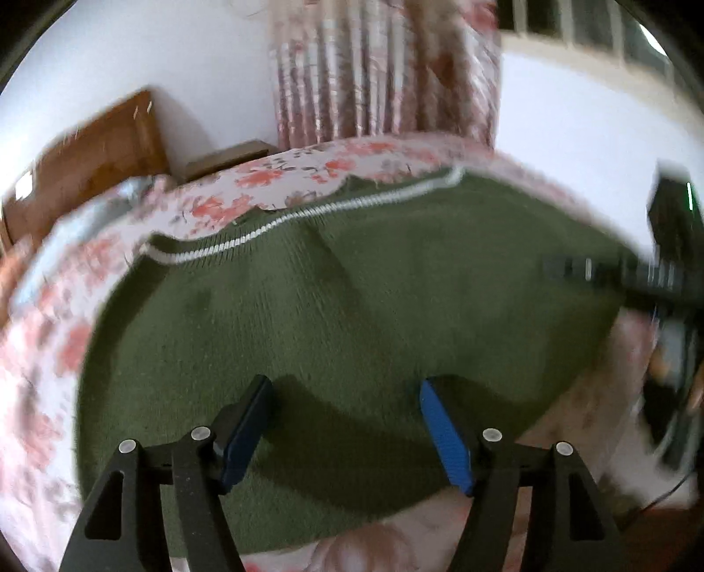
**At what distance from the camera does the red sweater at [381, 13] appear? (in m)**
not in frame

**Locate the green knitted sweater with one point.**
[352, 299]

